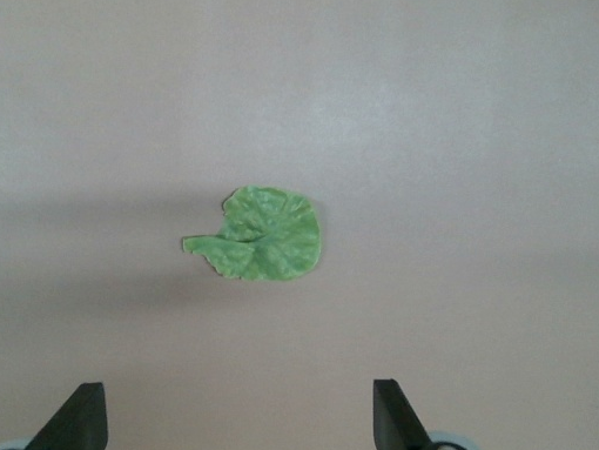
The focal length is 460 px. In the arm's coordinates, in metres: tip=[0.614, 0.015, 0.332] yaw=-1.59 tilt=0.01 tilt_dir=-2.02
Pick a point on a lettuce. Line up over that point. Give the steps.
Lettuce: at (262, 234)
Spot straight below the gripper: (255, 240)
Offset right in the picture ≈ 0.009 m
Offset up in the picture ≈ 0.007 m
Picture right, in the arm's axes = (cos(yaw), sin(yaw)) = (cos(-1.59), sin(-1.59)) = (-0.019, -1.000)
Picture up, in the arm's axes = (-sin(yaw), cos(yaw)) = (1.000, -0.019)
Move = offset right · picture right + offset up · picture up = 0.009 · (-0.019, -1.000) + 0.007 · (1.000, -0.019) = (0.007, -0.009) m
New position = tip + move = (0.614, 0.015) + (0.007, -0.009) = (0.621, 0.006) m
Distance to move = √(0.007² + (-0.009)²) = 0.011 m
Lined up before moving (within 0.02 m)? 0.011 < 0.02, so yes
